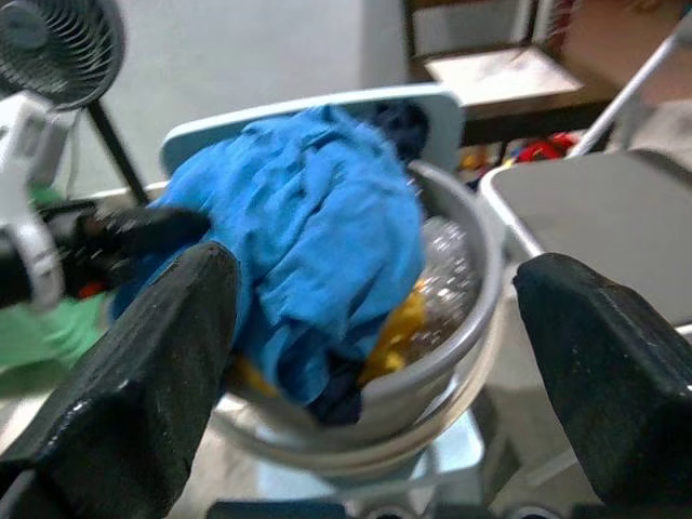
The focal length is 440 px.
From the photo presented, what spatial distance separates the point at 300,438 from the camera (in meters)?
0.40

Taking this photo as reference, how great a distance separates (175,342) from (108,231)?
10.02 inches

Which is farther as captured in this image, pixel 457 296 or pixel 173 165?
pixel 173 165

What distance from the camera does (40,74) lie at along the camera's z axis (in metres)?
0.74

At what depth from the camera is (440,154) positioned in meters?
0.59

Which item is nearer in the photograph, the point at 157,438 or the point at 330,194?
the point at 157,438

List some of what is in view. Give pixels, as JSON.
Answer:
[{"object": "basin", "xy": [475, 293]}]

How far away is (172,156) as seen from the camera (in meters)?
0.54

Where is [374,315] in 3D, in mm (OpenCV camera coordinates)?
(17, 38, 295)

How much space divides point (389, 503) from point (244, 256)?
72.9 centimetres

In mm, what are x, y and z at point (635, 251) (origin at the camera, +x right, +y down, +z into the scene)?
(418, -11, 636)

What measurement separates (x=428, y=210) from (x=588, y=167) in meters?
0.46

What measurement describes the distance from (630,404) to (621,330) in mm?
11

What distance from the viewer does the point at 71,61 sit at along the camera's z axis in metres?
0.74

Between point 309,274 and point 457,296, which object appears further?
point 457,296

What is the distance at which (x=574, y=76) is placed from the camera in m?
1.00

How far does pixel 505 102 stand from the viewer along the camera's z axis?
947 mm

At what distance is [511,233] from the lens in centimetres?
70.3
